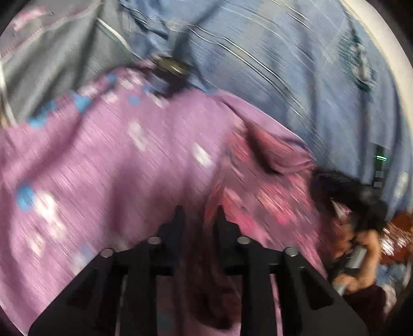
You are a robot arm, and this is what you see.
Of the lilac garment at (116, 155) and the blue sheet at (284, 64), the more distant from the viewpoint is the blue sheet.
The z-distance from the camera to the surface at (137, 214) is 4 in.
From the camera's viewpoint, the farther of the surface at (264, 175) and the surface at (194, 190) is the surface at (264, 175).
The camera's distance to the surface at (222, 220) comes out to 4 in.
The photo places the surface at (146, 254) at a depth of 3 in.
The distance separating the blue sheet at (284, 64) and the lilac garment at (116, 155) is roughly 11 in.
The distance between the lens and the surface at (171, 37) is 8 in.
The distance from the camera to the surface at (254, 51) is 8 in.
